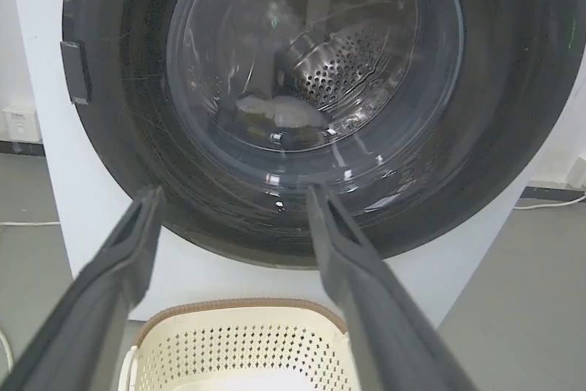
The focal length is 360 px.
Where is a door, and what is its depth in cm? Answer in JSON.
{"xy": [508, 101], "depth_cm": 34.9}
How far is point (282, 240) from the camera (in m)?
0.452
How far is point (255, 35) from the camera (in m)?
0.408
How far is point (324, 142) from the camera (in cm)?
47.0
